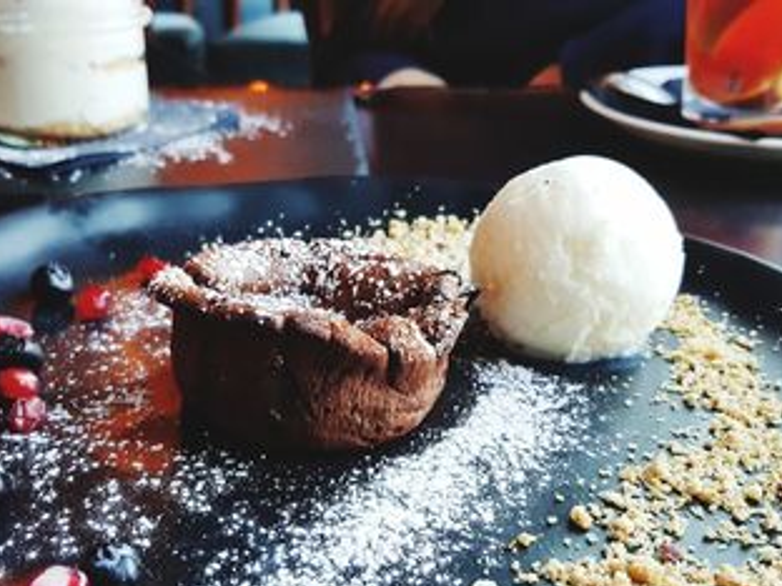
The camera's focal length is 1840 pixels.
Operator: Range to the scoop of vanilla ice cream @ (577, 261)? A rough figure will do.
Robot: 48 centimeters.
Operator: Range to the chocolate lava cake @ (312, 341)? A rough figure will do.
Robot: 42 centimeters.
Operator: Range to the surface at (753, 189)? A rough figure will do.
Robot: 62 centimeters.
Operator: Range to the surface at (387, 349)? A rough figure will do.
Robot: 43 centimeters.
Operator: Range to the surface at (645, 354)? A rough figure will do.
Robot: 49 centimeters.
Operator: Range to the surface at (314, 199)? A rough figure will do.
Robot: 56 centimeters.
